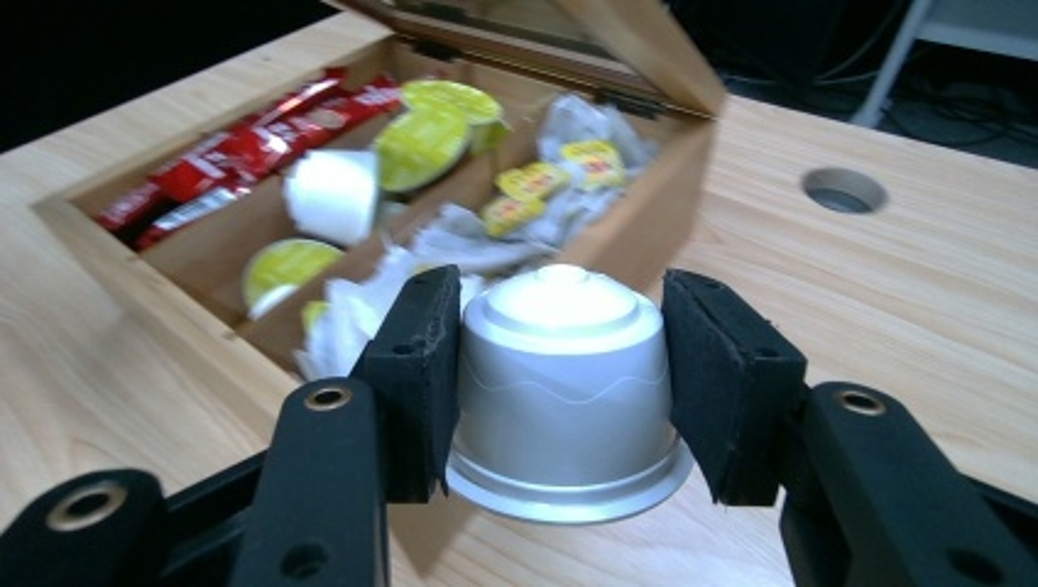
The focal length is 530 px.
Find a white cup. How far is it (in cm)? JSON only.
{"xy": [331, 196], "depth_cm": 22.7}
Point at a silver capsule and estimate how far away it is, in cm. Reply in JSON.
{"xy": [564, 368], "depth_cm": 7.7}
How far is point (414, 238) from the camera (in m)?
0.220
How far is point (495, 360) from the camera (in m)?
0.080
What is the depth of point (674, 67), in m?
0.211
